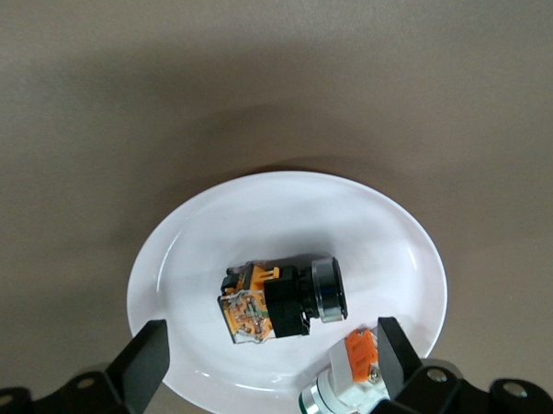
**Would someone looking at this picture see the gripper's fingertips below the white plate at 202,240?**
Yes.

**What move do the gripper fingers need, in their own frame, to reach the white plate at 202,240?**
About 4.2 centimeters to the left, 2.9 centimeters up and 4.3 centimeters forward.

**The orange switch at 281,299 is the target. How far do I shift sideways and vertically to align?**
Move 0.3 centimeters to the right and 0.2 centimeters up.

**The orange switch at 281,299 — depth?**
18.8 centimeters or so.

